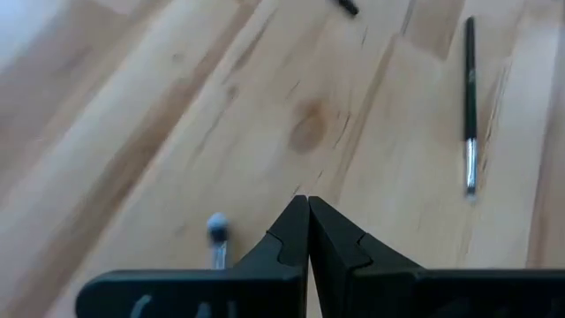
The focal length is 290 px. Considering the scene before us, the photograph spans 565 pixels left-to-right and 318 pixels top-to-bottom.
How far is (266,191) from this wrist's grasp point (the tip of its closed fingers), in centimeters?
4.7

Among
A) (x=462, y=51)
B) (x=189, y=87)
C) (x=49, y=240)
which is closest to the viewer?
(x=49, y=240)

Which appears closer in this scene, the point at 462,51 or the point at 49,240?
the point at 49,240

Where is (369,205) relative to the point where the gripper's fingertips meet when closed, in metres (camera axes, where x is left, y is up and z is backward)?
(-0.038, -0.006, -0.053)

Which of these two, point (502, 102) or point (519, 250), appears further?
point (502, 102)

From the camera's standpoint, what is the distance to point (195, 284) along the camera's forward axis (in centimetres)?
3.4

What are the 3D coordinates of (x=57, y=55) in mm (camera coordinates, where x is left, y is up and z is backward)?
(119, 56, -148)

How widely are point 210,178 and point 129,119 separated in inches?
2.05

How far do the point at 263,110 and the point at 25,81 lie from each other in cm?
12.0

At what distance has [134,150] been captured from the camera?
0.471ft

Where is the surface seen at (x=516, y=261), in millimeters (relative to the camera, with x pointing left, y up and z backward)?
(-142, -61, -173)

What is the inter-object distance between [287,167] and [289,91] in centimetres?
4.7

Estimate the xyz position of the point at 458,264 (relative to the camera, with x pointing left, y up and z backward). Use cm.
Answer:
(-10.1, -5.9, -16.4)

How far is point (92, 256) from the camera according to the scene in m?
0.127

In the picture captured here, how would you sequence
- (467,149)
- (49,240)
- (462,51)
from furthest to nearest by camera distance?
(462,51) > (467,149) > (49,240)

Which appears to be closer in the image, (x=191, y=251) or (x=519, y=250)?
(x=191, y=251)

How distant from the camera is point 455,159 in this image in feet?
0.603

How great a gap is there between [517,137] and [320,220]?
197mm

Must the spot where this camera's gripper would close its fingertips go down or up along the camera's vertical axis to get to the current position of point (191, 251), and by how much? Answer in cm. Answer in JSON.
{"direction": "down", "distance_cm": 2.4}

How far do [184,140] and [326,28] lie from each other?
0.391 feet

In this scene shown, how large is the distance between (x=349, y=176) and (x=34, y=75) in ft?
0.567

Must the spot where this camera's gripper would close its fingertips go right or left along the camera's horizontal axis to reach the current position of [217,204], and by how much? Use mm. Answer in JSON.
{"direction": "left", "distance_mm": 44}

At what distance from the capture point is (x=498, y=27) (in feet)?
0.748

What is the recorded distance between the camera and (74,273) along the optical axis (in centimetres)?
12.4

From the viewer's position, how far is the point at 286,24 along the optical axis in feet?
0.606

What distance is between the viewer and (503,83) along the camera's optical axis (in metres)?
0.212

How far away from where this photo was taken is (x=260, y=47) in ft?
0.577
